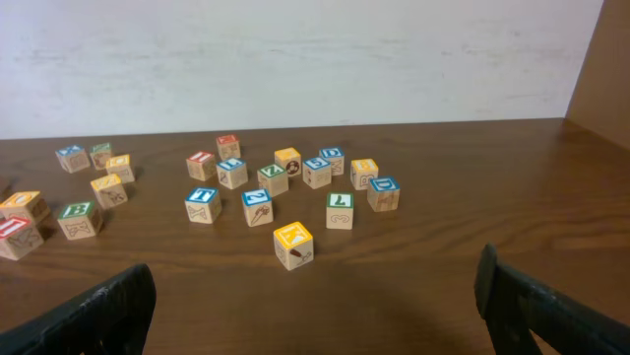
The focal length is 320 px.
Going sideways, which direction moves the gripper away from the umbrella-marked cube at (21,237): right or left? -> right
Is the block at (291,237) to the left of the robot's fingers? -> yep
